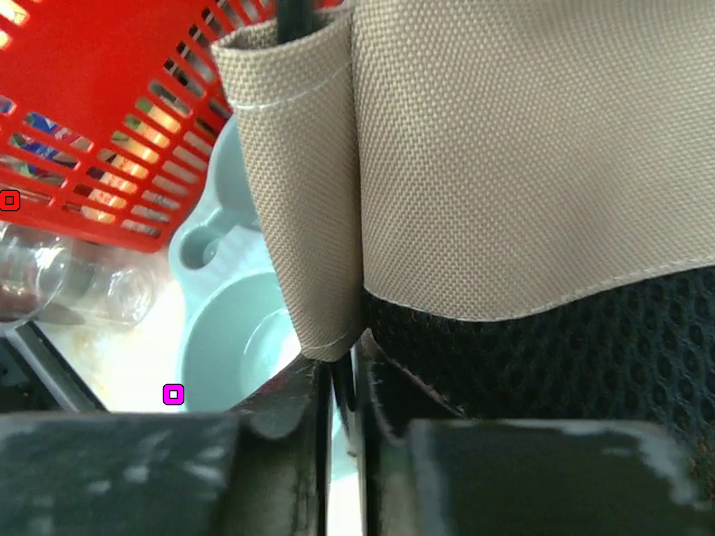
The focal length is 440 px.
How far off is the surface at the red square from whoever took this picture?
27.4 cm
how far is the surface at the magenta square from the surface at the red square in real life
18.3 cm
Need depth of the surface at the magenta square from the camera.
35.9 cm
